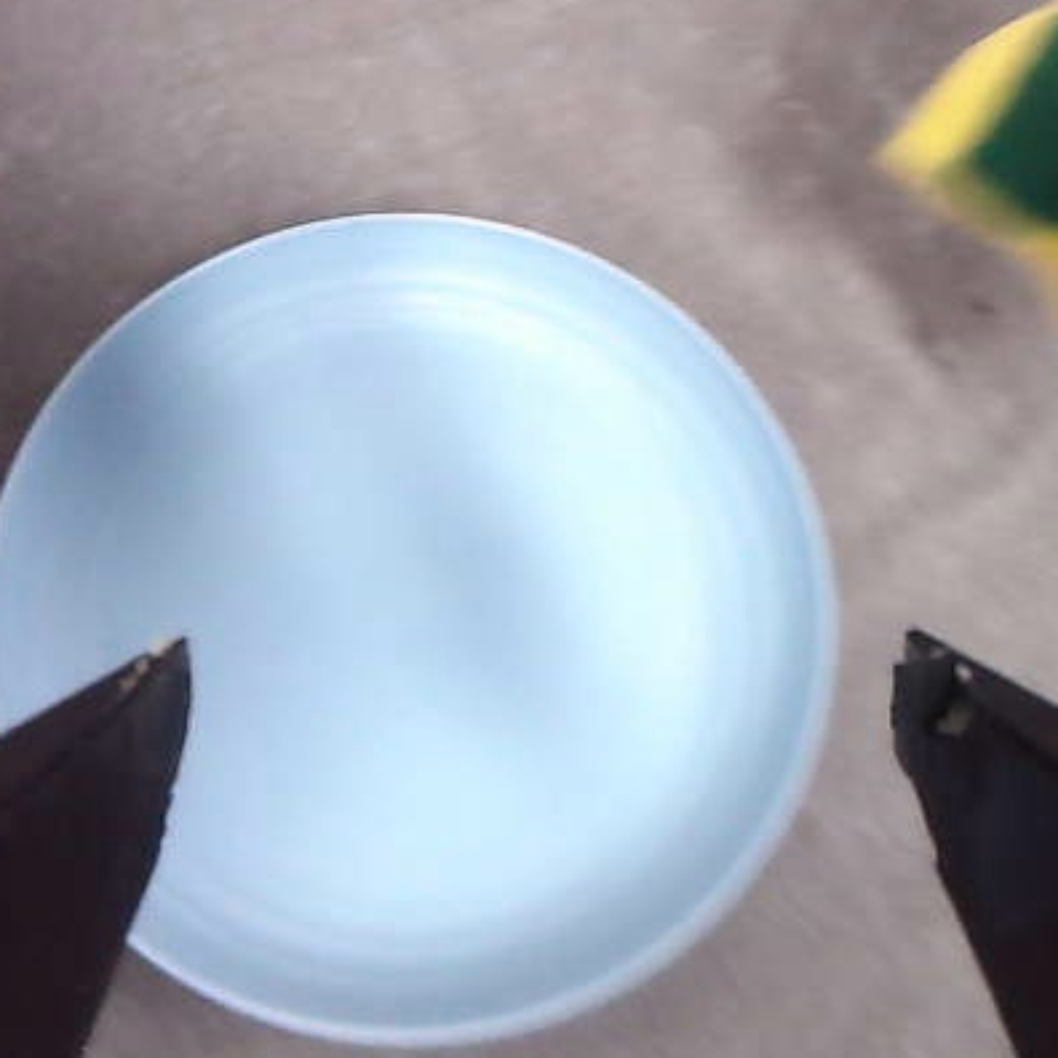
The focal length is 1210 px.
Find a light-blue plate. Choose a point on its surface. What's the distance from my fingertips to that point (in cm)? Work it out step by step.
Where the fingertips would meet: pixel (543, 677), depth ≈ 13.3 cm
Light-blue plate: pixel (474, 524), depth ≈ 31.6 cm
Forward = object depth - fingertip depth = 31.6 - 13.3 = 18.3 cm
Right of the fingertips ≈ -1.8 cm
Down from the fingertips ≈ -0.3 cm
Total distance = sqrt(forward^2 + right^2 + down^2) = sqrt(18.3^2 + (-1.8)^2 + (-0.3)^2) = 18.4 cm
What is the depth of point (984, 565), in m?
0.348
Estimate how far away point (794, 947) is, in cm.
30.0
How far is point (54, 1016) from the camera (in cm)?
10.1
